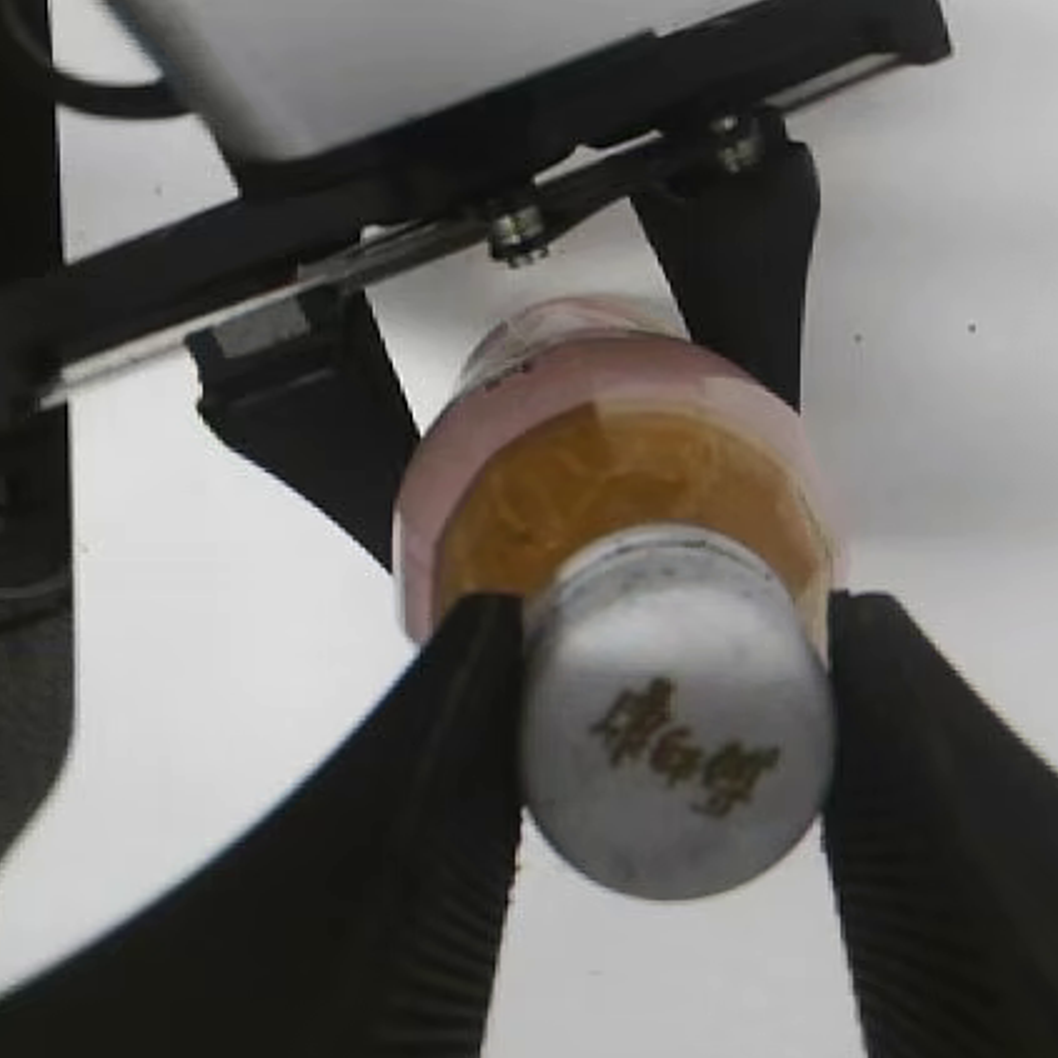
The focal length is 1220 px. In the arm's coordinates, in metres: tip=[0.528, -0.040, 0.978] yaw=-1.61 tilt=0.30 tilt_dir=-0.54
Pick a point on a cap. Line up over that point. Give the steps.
Cap: at (676, 746)
Going straight down, the gripper lands at: (679, 689)
Offset right in the picture: about -0.004 m
Offset up in the picture: about 0.004 m
Picture right, in the arm's axes = (cos(yaw), sin(yaw)) = (cos(-1.61), sin(-1.61)) = (-0.039, -0.999)
Picture up, in the arm's axes = (-sin(yaw), cos(yaw)) = (0.999, -0.039)
Move = offset right * picture right + offset up * picture up = -0.004 * (-0.039, -0.999) + 0.004 * (0.999, -0.039) = (0.004, 0.004) m
Goal = tip + move = (0.528, -0.040) + (0.004, 0.004) = (0.532, -0.036) m
Distance to move = sqrt(0.004^2 + 0.004^2) = 0.006 m
Lined up already (within 0.02 m)? 0.006 < 0.02, so yes
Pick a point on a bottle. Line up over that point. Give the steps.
Bottle: at (611, 476)
Going straight down, the gripper lands at: (679, 689)
Offset right in the picture: about -0.005 m
Offset up in the picture: about 0.019 m
Picture right, in the arm's axes = (cos(yaw), sin(yaw)) = (cos(-1.61), sin(-1.61)) = (-0.039, -0.999)
Picture up, in the arm's axes = (-sin(yaw), cos(yaw)) = (0.999, -0.039)
Move = offset right * picture right + offset up * picture up = -0.005 * (-0.039, -0.999) + 0.019 * (0.999, -0.039) = (0.019, 0.004) m
Goal = tip + move = (0.528, -0.040) + (0.019, 0.004) = (0.547, -0.036) m
Distance to move = sqrt(0.019^2 + 0.004^2) = 0.019 m
Lined up already (within 0.02 m)? 0.019 < 0.02, so yes
